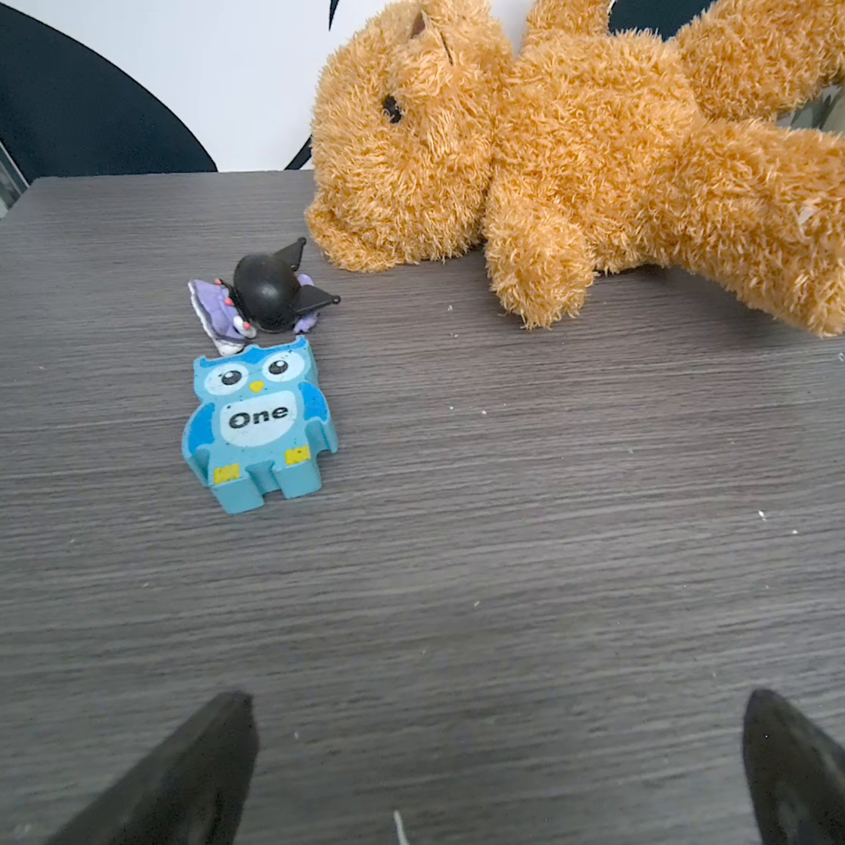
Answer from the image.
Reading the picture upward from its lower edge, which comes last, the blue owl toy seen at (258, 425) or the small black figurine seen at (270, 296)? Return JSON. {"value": "the small black figurine"}
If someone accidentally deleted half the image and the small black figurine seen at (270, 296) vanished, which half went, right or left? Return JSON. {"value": "left"}
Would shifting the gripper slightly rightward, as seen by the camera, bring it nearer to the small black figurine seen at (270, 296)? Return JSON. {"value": "no"}
